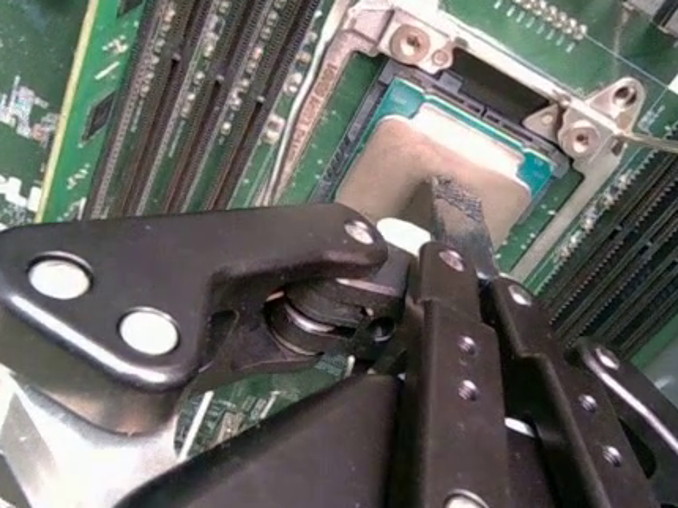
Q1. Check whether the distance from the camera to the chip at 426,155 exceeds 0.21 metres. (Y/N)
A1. N

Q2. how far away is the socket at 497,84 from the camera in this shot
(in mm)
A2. Around 142 millimetres

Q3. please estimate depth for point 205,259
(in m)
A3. Around 0.087 metres

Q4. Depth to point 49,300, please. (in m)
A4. Around 0.069 metres

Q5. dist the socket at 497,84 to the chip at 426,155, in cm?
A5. Around 2.3 centimetres

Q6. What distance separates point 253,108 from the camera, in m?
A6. Around 0.151 metres

